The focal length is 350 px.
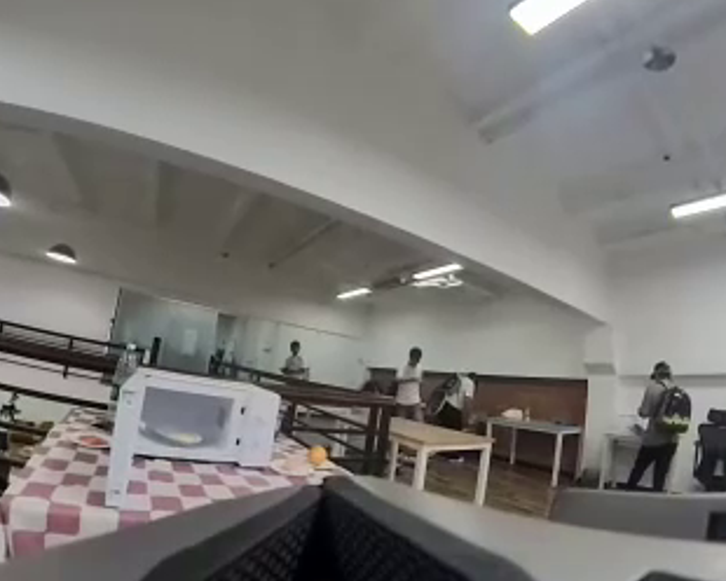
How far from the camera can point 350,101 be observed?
93.55 inches

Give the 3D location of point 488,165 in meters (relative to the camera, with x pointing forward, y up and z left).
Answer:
(3.140, 1.137, -1.153)

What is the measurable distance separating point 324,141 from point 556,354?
459.2 centimetres

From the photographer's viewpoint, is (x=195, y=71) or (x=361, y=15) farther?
(x=361, y=15)

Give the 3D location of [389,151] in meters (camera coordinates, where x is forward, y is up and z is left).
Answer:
(2.508, 1.009, -0.210)

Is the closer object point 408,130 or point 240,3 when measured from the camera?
point 240,3

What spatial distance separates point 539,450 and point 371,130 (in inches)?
190.93

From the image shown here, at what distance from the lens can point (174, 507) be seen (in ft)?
1.987

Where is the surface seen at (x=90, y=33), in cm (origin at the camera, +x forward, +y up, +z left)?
(143.1, 154.5, 150.1)

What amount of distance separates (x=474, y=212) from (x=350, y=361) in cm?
400.2

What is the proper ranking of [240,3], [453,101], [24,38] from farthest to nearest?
[453,101] > [240,3] > [24,38]

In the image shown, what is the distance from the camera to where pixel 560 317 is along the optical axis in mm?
5141

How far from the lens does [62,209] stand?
434.1 centimetres

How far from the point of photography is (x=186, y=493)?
2.280 feet

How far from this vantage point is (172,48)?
170.7 centimetres

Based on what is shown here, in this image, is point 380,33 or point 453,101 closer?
point 380,33

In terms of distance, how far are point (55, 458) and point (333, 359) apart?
551.2 centimetres

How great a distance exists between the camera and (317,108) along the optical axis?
7.271 feet

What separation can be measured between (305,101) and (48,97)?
1.541 metres

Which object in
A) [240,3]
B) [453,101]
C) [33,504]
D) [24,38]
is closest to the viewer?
[33,504]

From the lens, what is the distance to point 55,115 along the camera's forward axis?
1.319 meters

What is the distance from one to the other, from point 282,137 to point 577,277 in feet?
11.414

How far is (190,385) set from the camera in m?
0.943
